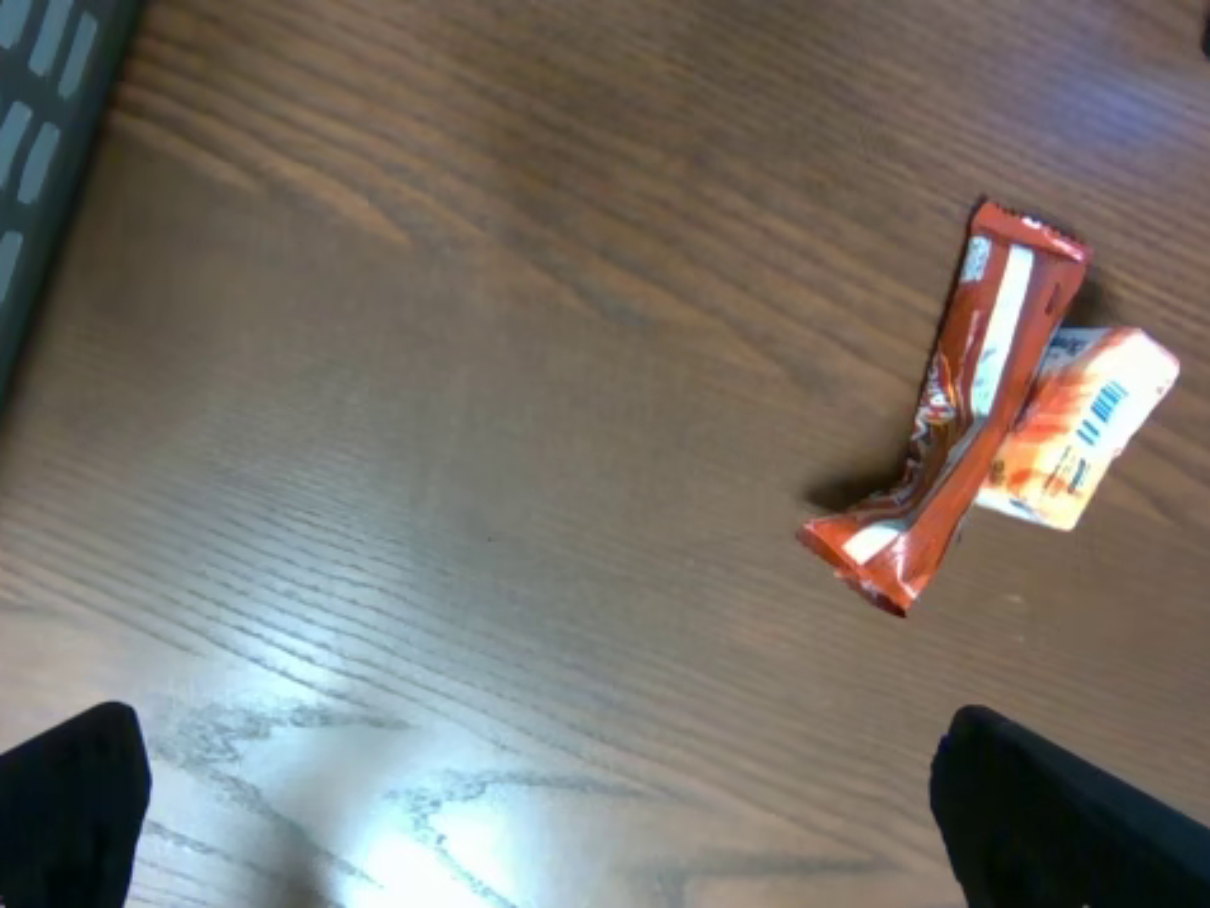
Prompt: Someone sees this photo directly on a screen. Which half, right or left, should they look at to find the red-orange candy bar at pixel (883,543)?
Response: right

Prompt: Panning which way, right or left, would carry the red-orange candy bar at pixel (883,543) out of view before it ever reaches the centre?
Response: left

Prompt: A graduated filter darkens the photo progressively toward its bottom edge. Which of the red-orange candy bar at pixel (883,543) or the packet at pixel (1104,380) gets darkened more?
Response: the red-orange candy bar

